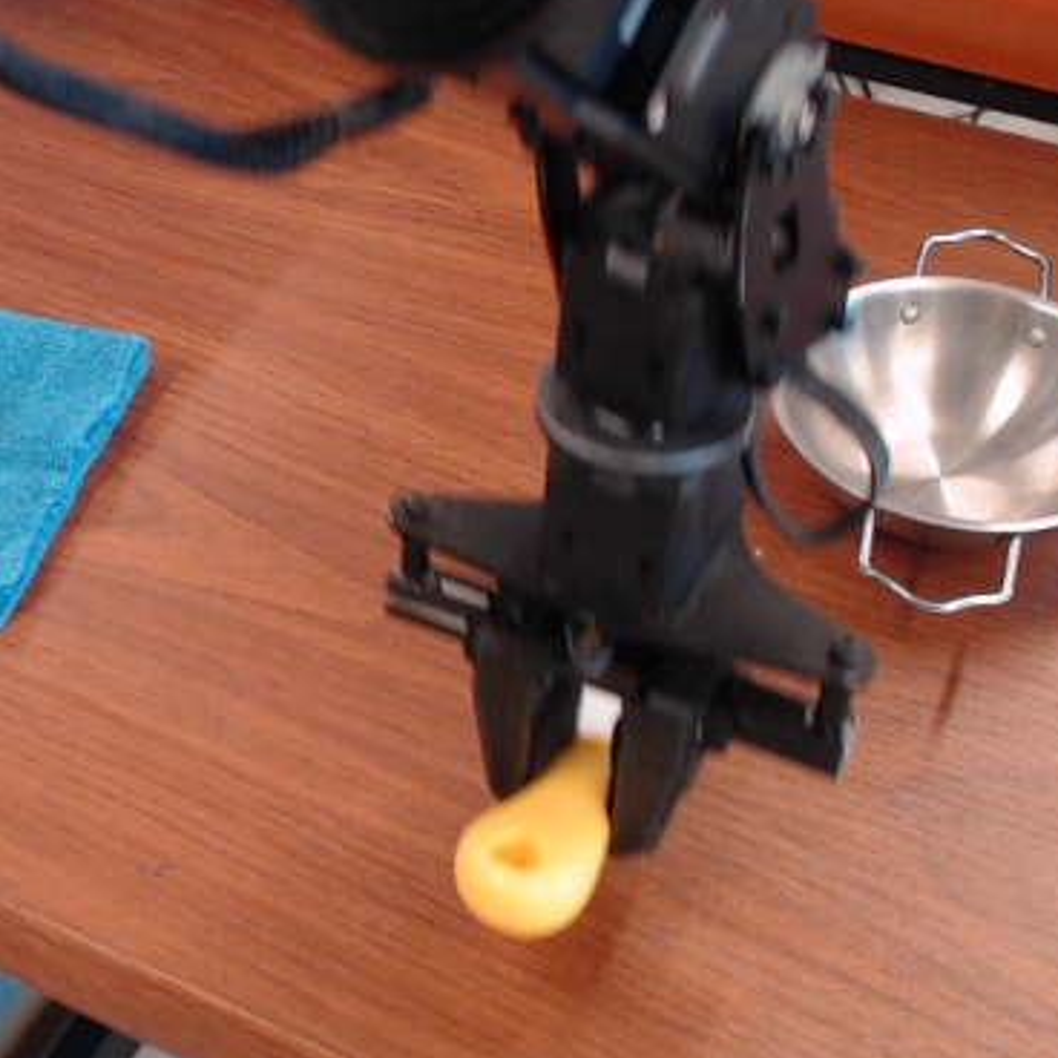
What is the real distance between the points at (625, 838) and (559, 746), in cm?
3.0
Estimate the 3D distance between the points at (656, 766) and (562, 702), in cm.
3.6
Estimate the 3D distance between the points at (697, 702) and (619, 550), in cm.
3.7
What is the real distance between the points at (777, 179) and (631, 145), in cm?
4.1
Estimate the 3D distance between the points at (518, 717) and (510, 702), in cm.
0.4
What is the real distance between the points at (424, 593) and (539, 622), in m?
0.026
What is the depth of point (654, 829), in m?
0.366
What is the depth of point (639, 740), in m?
0.351
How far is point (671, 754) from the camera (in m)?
0.349
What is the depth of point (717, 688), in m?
0.345
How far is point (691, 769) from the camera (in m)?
0.349
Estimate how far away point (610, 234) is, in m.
0.298
